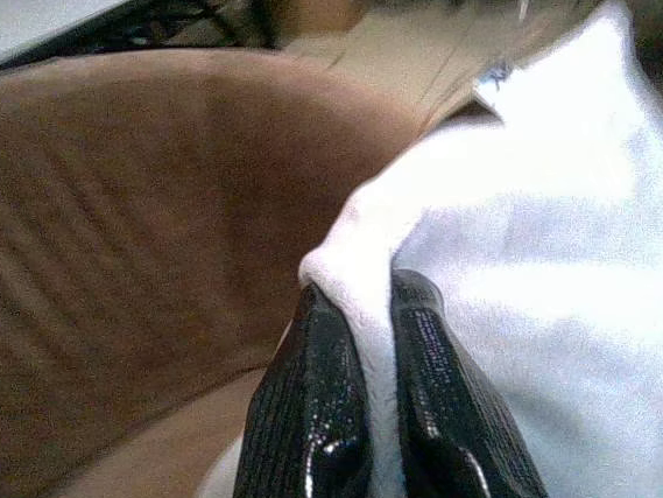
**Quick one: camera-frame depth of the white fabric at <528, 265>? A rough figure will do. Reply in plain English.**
It's roughly 0.11 m from the lens.

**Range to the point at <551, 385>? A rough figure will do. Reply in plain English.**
The camera is 0.09 m from the point at <551, 385>.

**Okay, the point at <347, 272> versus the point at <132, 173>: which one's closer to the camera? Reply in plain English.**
It's the point at <347, 272>.

